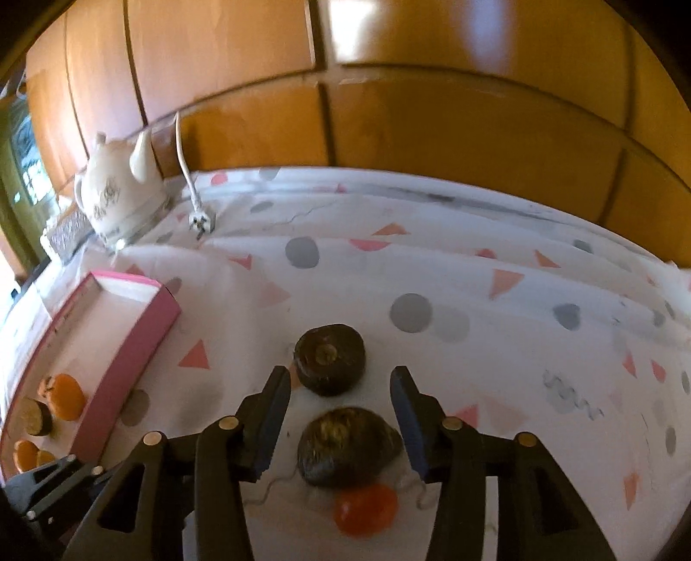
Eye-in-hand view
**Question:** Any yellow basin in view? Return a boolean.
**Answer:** False

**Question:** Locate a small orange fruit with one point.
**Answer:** x=366, y=509

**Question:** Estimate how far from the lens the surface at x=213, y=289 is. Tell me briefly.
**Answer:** 20.8 cm or so.

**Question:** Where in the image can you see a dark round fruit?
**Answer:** x=347, y=447

